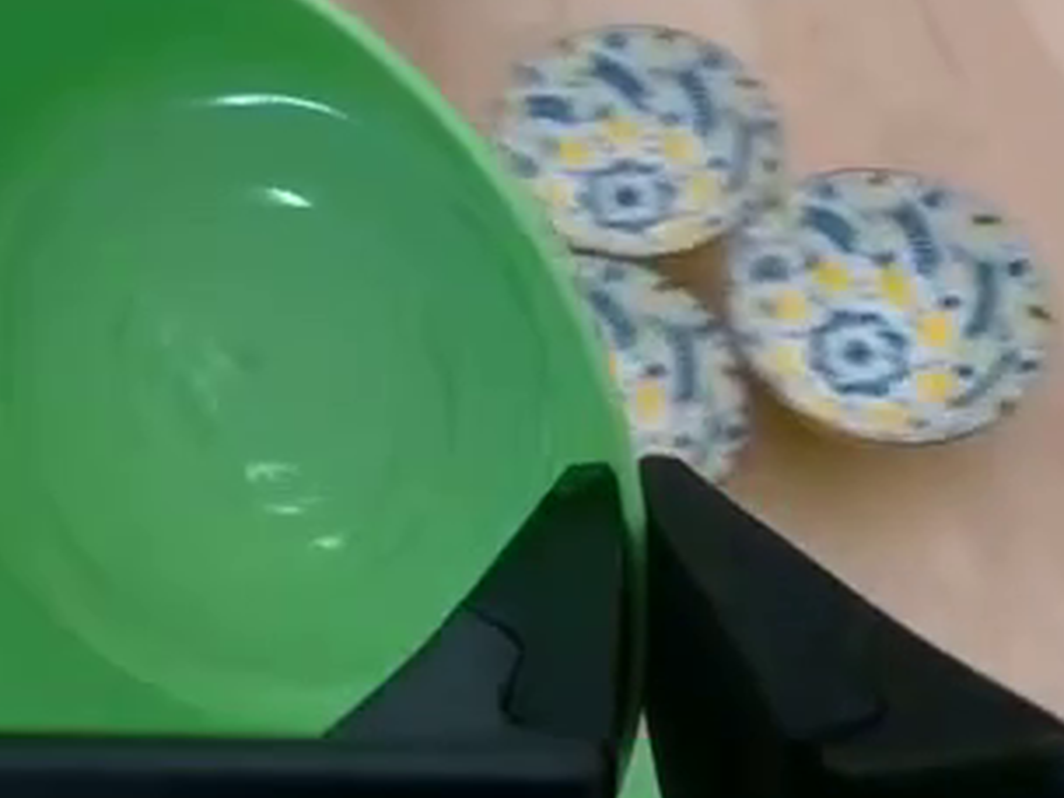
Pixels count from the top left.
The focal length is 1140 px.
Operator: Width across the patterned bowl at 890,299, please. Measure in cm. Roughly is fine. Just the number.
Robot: 12
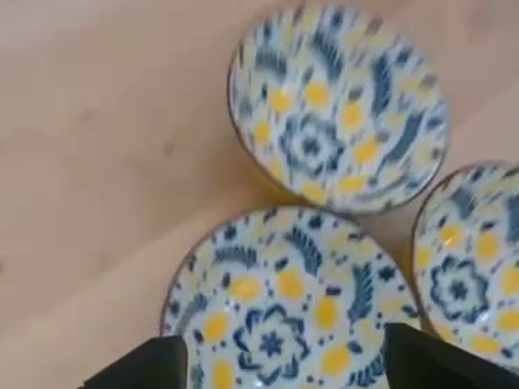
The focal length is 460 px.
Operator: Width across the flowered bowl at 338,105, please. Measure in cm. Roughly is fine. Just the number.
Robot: 12
